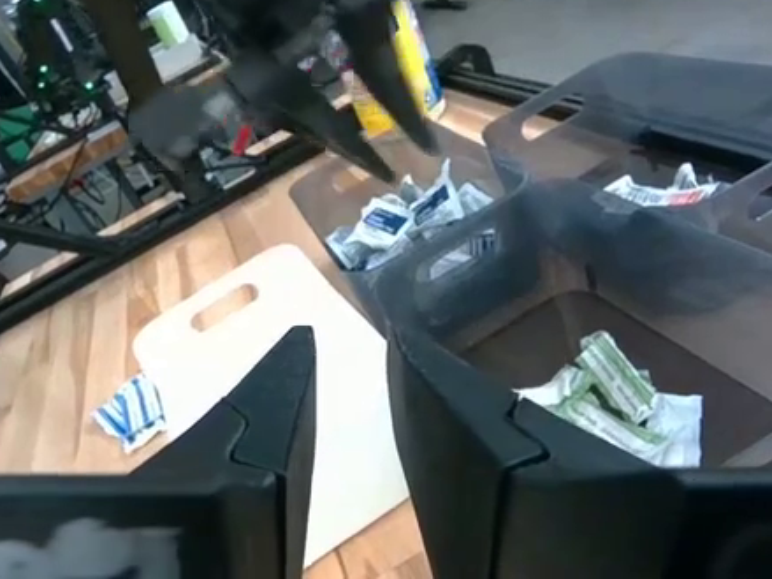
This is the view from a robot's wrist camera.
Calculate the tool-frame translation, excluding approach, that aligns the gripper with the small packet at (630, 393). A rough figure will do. right by 153 mm; down by 109 mm
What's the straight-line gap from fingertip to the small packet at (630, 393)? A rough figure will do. approx 241 mm
